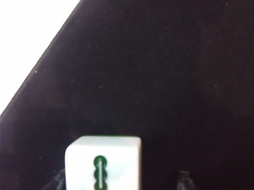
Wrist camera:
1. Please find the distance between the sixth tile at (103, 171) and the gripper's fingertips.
0.5 inches.
